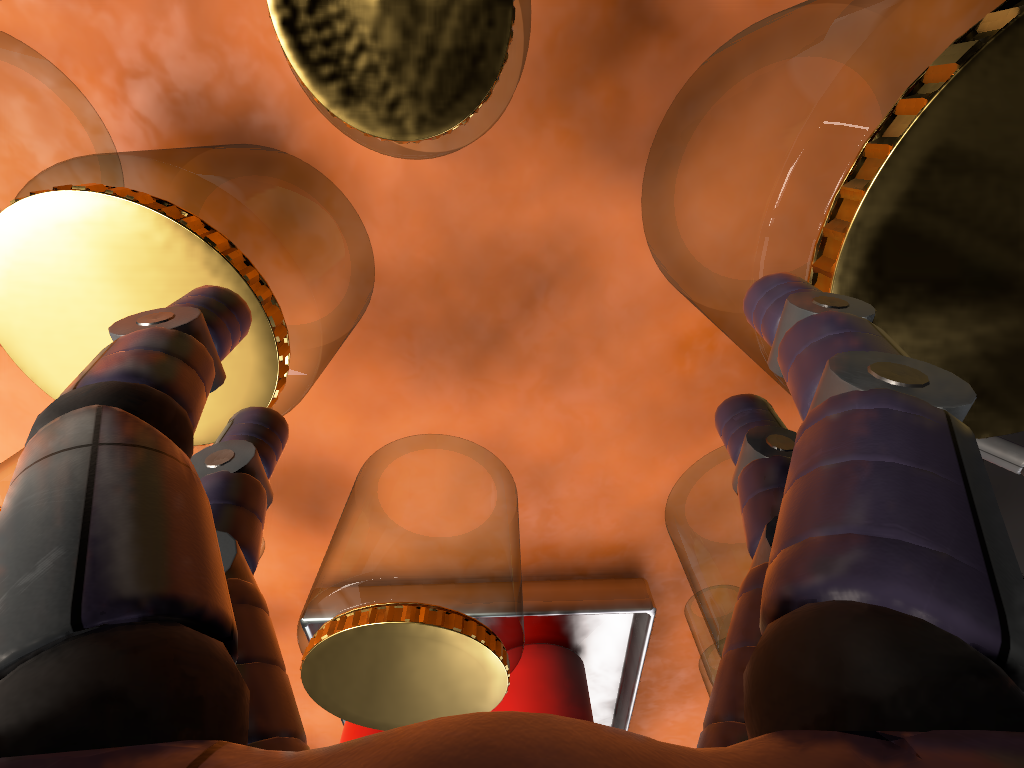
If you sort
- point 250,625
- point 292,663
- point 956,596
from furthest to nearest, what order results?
point 292,663, point 250,625, point 956,596

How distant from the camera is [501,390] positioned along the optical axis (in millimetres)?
536

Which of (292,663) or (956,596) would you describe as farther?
(292,663)

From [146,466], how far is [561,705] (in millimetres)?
787

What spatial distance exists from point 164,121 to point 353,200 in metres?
0.166

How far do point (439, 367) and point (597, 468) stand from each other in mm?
251

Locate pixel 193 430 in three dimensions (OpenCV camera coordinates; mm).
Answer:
(-67, 10, 95)

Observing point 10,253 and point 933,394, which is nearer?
point 933,394

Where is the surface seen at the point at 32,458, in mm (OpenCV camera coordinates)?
(-68, 11, 63)

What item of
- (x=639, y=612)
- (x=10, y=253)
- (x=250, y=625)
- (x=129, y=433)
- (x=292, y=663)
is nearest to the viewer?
(x=129, y=433)

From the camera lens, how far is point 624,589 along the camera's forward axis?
67.8cm

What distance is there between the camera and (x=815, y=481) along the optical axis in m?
0.061

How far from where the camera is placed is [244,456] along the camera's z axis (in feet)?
0.440

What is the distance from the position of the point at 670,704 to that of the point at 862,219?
1039mm

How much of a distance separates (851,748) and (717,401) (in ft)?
1.860

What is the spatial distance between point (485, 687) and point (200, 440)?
12.83 inches

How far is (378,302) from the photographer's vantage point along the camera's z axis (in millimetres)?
478

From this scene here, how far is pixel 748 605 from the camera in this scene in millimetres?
94

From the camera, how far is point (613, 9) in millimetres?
361

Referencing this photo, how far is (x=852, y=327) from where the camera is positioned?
9.8cm

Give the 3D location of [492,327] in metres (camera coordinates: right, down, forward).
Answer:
(-0.022, -0.062, 0.495)

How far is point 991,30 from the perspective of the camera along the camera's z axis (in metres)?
0.169

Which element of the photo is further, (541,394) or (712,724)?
(541,394)
